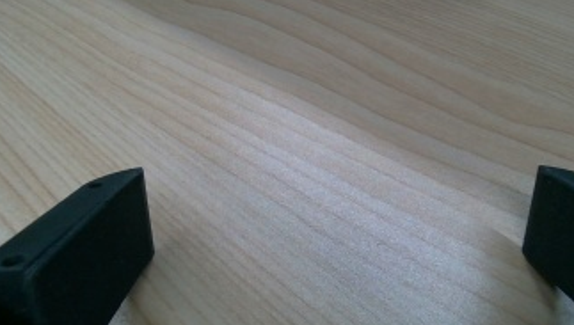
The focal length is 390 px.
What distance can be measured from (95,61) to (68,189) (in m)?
0.075

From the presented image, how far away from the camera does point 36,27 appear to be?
20.7 centimetres

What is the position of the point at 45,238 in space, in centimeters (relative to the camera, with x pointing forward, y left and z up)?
(6.5, 4.0, -1.3)

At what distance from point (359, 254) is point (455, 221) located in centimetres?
3.8

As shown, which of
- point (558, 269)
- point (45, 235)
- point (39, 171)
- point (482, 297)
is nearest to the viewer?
point (45, 235)

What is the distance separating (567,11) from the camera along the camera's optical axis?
22.0 cm

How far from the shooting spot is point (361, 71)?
7.33 inches

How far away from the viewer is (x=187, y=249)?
0.132 metres

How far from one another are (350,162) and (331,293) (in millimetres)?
53

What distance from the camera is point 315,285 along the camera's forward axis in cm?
12.5

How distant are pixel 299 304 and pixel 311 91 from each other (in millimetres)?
96

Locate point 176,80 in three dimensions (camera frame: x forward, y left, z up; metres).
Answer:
(0.181, 0.051, 0.038)

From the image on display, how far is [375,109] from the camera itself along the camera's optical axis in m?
0.171

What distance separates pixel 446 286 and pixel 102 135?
0.143m

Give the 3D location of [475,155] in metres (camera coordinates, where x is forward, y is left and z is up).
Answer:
(0.156, -0.078, 0.003)

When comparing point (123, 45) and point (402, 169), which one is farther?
point (123, 45)

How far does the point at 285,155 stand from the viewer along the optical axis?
0.510 feet

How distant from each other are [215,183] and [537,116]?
0.144 meters

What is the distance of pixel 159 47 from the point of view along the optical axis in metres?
0.197

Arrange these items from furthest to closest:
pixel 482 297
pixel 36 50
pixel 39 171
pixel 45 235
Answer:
pixel 36 50 > pixel 39 171 > pixel 482 297 > pixel 45 235

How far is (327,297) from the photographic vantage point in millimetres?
122

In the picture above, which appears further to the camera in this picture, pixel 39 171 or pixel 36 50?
pixel 36 50

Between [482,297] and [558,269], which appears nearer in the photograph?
[558,269]
